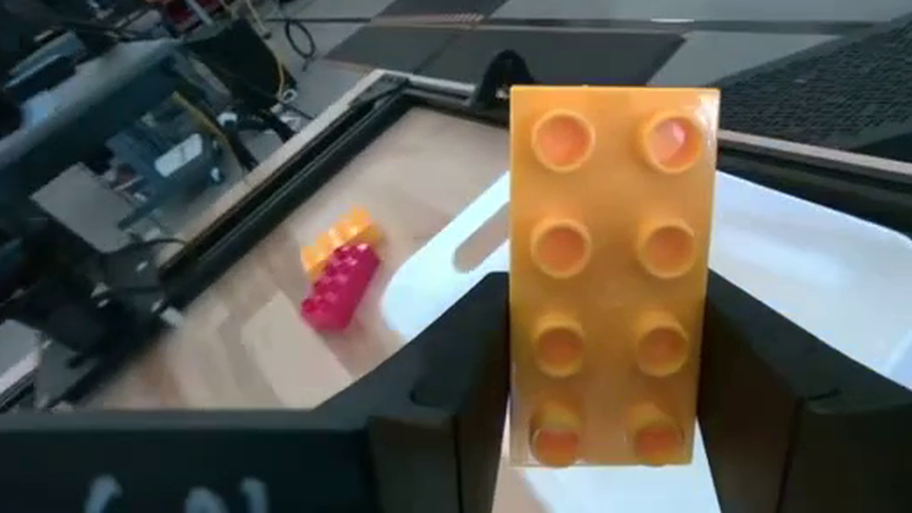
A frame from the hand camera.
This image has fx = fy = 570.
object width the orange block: 3.1 cm
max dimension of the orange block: 6.2 cm
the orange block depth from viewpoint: 8.9 cm
